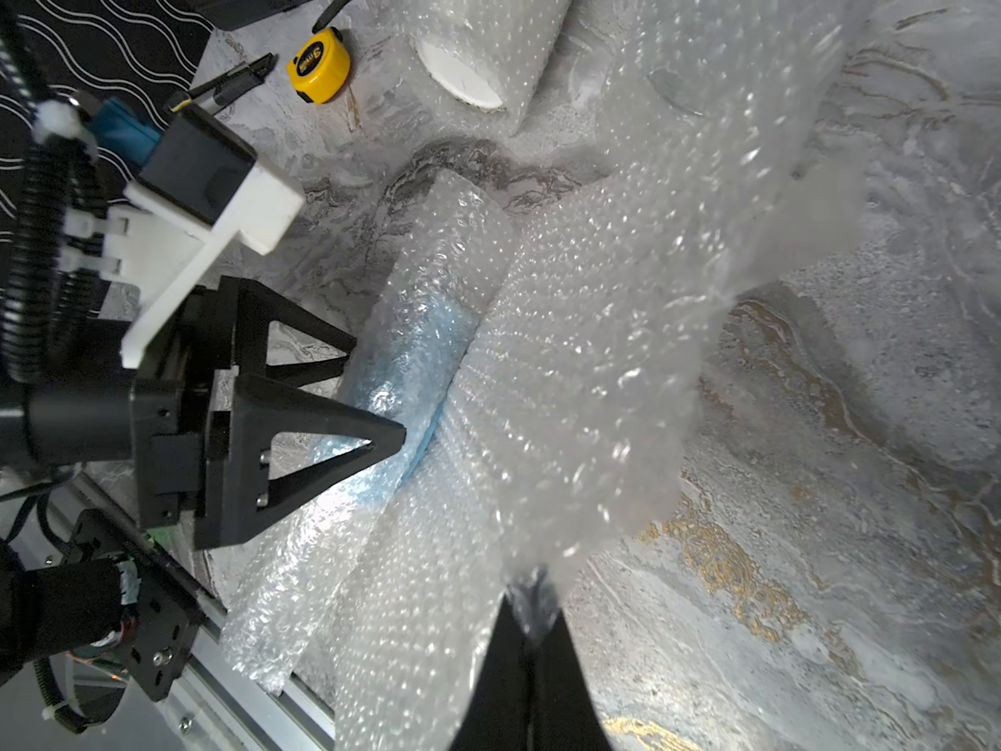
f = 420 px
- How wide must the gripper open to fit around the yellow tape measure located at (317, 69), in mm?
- Probably around 59 mm.
